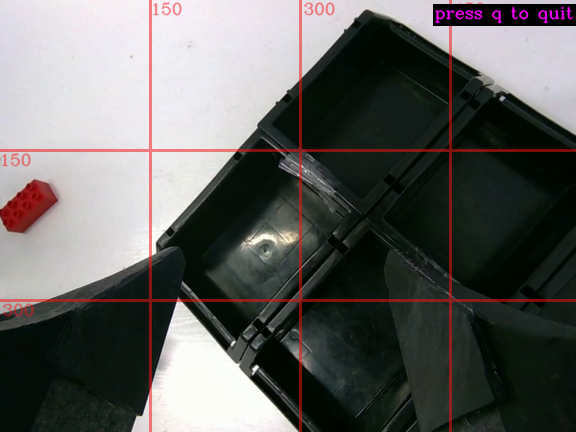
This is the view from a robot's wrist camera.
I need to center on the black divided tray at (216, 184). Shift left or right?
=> left
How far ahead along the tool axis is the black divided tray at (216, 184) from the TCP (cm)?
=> 13.3 cm
